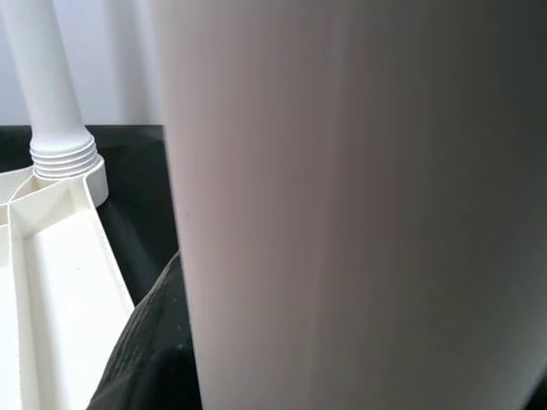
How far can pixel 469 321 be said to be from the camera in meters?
0.06

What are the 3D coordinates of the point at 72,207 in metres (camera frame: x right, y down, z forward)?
(-0.182, 0.002, 0.361)

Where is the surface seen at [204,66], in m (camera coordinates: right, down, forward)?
(-0.009, -0.019, 0.054)

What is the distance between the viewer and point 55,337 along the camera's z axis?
241 mm

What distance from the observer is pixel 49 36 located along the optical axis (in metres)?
0.32

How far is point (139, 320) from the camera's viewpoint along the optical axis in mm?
68

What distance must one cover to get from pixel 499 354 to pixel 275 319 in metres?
0.04

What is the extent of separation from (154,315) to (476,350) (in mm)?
52

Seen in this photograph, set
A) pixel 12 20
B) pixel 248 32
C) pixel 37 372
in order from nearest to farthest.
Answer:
pixel 248 32 < pixel 37 372 < pixel 12 20

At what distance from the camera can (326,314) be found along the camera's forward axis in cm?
6.1

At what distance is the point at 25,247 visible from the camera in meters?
0.32

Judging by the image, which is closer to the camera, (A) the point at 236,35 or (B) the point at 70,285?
(A) the point at 236,35

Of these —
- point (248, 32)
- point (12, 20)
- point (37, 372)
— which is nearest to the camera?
point (248, 32)

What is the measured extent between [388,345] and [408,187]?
0.03 meters

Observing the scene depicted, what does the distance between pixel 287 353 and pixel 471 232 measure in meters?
0.04

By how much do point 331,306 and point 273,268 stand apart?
1.0 centimetres

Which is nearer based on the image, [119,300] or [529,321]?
[529,321]

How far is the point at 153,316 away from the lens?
6.7 cm

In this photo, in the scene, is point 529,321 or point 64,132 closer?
point 529,321

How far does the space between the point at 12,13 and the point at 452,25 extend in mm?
363

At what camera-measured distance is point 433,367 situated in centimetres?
6.5

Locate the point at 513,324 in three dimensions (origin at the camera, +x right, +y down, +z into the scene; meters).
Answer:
(0.037, 0.018, 0.062)

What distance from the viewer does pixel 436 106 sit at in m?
0.05
